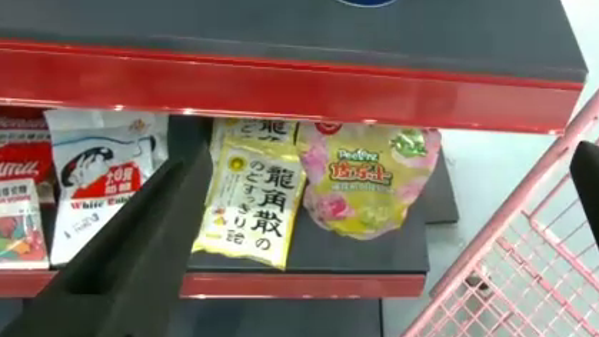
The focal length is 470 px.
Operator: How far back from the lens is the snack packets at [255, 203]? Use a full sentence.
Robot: The snack packets at [255, 203] are at a depth of 0.674 m.
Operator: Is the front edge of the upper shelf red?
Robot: Yes, the front edge of the upper shelf is red.
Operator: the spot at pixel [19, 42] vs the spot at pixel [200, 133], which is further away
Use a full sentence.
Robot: Of the spot at pixel [19, 42] and the spot at pixel [200, 133], the one farther from the camera is the spot at pixel [200, 133].
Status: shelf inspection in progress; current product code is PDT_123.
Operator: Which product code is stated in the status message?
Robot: The stated product code is PDT_123.
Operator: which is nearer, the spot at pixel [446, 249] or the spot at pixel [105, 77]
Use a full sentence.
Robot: Between the spot at pixel [446, 249] and the spot at pixel [105, 77], the one more in the foreground is the spot at pixel [105, 77].
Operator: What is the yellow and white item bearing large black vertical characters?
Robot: A packet of candy
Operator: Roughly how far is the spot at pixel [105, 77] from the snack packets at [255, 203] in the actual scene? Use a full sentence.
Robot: A straight line from the spot at pixel [105, 77] to the snack packets at [255, 203] would be 0.396 m long.
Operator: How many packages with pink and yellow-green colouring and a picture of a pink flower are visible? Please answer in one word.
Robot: One
